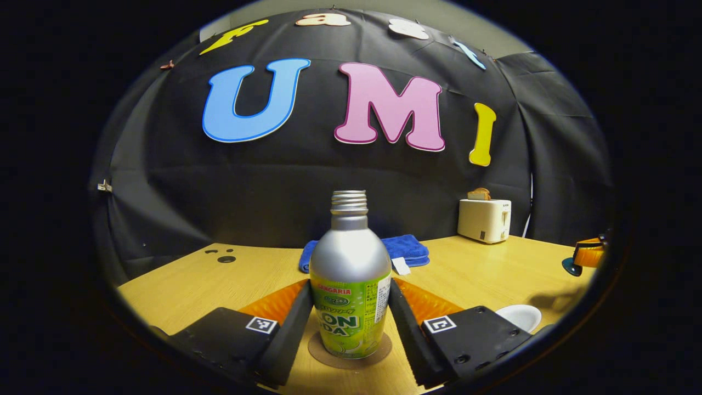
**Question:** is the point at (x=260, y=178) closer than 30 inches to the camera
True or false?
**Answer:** True.

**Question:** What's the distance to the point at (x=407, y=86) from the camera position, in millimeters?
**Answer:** About 429 millimeters.

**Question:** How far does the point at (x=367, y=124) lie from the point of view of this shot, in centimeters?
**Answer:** About 45 centimeters.

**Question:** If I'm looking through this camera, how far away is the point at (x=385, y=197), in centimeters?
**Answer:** About 52 centimeters.

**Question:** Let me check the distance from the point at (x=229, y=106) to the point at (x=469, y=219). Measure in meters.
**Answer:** About 0.92 meters.

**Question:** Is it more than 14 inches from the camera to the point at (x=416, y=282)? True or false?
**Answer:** False.

